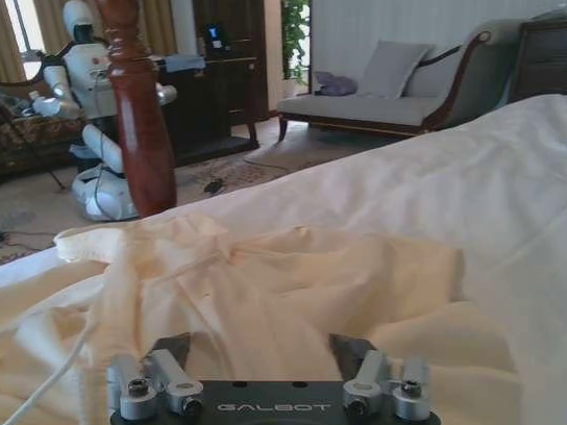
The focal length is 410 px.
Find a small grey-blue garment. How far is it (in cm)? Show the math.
Position in the image: (334, 84)
Edge pixels: (319, 83), (355, 83)
Apparent size = 355 − 319 = 36 px
Real size ≈ 33.9 cm
Depth = focal length × real size ÷ apparent size = 410 × 33.9 ÷ 36 = 386.1 cm
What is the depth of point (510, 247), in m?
0.463
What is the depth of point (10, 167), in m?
3.198
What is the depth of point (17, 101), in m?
3.030
